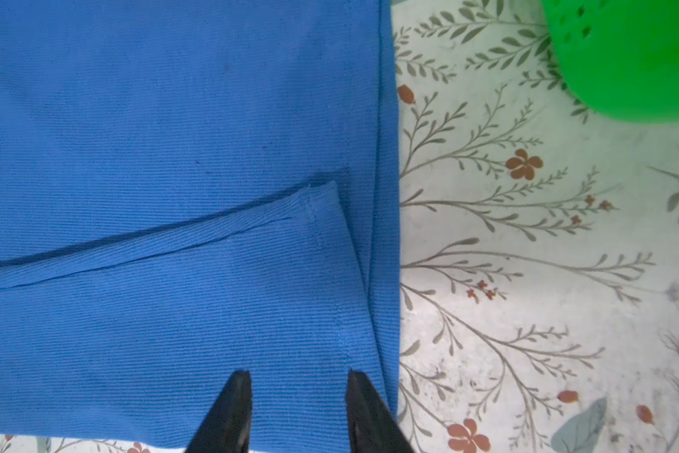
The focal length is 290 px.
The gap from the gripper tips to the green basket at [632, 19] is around 149 mm.
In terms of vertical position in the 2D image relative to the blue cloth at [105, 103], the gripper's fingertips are further down.
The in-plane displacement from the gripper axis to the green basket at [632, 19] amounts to 103 mm to the right and 99 mm up.
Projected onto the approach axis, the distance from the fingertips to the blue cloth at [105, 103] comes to 118 mm.
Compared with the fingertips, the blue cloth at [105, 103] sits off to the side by 109 mm to the left.
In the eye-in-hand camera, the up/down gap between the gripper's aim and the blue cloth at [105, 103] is 68 mm up.
